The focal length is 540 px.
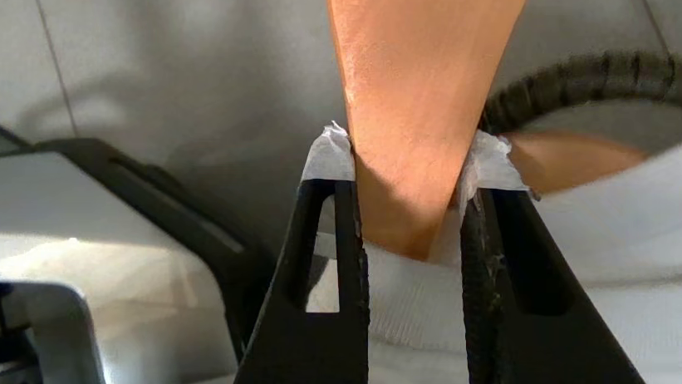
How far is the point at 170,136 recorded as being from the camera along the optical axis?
63.0cm

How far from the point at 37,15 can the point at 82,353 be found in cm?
53.8

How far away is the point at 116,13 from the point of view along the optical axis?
65.5 cm

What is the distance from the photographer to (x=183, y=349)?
317 millimetres

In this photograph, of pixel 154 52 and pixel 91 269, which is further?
pixel 154 52

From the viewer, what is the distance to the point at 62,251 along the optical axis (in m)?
0.342

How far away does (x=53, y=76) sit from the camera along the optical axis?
0.694 m

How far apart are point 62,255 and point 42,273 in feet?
0.066

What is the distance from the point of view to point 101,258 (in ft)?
1.095

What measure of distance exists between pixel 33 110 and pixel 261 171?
0.345 metres

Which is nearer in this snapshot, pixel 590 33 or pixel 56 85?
pixel 590 33

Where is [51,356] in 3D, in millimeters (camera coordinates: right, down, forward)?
(-189, 107, 360)

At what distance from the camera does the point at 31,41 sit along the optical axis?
70.7 cm

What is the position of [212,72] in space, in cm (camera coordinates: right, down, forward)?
(-14.6, -13.6, 60.7)

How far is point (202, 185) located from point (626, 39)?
0.453 m

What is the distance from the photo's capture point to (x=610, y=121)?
44.4cm

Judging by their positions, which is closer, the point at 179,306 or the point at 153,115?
the point at 179,306
